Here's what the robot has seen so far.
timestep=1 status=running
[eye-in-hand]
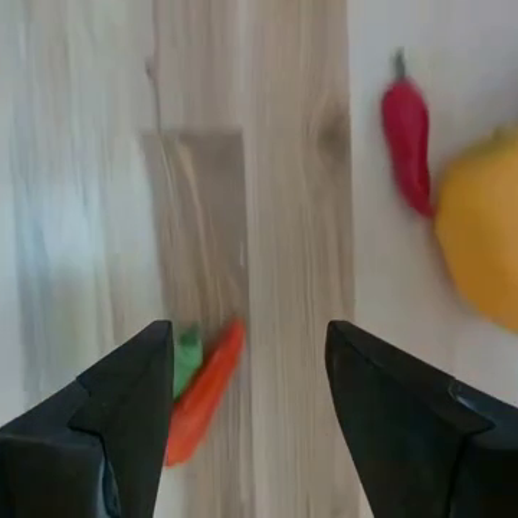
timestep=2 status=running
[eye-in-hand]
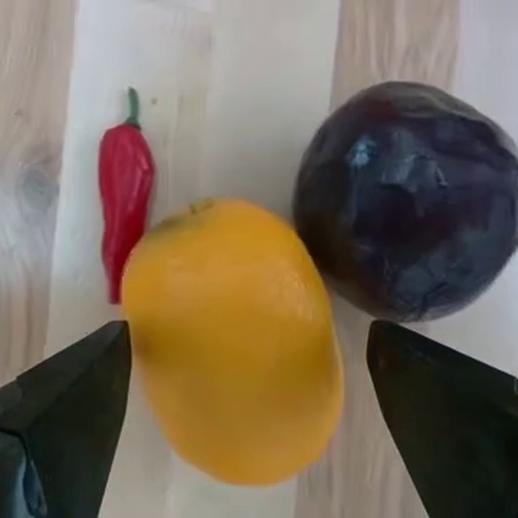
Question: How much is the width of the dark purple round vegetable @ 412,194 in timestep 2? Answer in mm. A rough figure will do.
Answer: 61mm.

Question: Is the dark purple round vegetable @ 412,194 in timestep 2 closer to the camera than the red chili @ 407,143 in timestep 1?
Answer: Yes.

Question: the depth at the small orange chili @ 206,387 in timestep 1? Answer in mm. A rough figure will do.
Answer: 173mm.

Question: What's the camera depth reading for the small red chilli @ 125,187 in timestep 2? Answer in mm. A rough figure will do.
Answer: 142mm.

